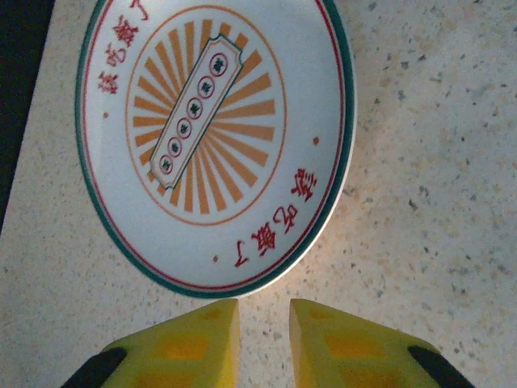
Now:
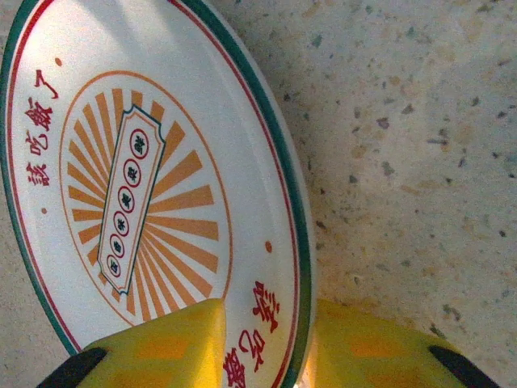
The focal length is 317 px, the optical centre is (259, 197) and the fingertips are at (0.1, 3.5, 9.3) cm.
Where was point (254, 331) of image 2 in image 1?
[289, 205]
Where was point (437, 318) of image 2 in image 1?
[414, 194]
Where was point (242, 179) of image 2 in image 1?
[305, 94]
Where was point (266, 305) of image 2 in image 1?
[304, 184]
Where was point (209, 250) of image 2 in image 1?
[262, 149]
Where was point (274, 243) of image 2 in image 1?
[322, 138]
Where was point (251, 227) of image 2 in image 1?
[304, 129]
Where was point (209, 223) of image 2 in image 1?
[267, 128]
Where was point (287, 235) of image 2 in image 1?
[336, 132]
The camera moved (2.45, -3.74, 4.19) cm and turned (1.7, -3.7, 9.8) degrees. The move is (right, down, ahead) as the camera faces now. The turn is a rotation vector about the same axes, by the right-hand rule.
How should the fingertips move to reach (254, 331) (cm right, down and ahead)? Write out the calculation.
Match in image 1: (289, 205)
Lens distortion: small
Without the rotation = (289, 205) rotated by (-1.7, 3.7, -9.8) degrees = (311, 207)
Shift in y = 207 - 331 = -124 px
Pixels from centre = 207 - 197 = 10 px
Depth = (focal length × move down - pixels from centre × move ahead) / shift = (317 × (-3.74) - 10 × 4.19) / (-124) = (-1185.58 - 41.9) / (-124) = -1227.48 / (-124) = 9.9 cm
Right of the camera = (x - centre x) × depth / focal length = (254 - 259) × 9.9 / 317 = -0.2 cm
Down from the camera = (y - centre y) × depth / focal length = (331 - 197) × 9.9 / 317 = 4.2 cm
From the fingertips = (right, down, depth) - fingertips = (-0.2, 4.2, 9.9) - (0.1, 3.5, 9.3) = (-0.3, 0.7, 0.6) cm
Would closing now pinch that exact spot? yes
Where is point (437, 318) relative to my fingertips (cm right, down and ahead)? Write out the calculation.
Match in image 1: (414, 194)
Lens distortion: small
Without the rotation = (414, 194) rotated by (-1.7, 3.7, -9.8) degrees = (438, 174)
Shift in y = 174 - 318 = -144 px
Pixels from centre = 174 - 197 = -23 px
Depth = (focal length × move down - pixels from centre × move ahead) / shift = (317 × (-3.74) - (-23) × 4.19) / (-144) = (-1185.58 - (-96.37)) / (-144) = -1089.21 / (-144) = 7.6 cm
Right of the camera = (x - centre x) × depth / focal length = (437 - 259) × 7.6 / 317 = 4.3 cm
Down from the camera = (y - centre y) × depth / focal length = (318 - 197) × 7.6 / 317 = 2.9 cm
From the fingertips = (right, down, depth) - fingertips = (4.3, 2.9, 7.6) - (0.1, 3.5, 9.3) = (4.2, -0.6, -1.7) cm
Would closing now pinch that exact spot? maybe
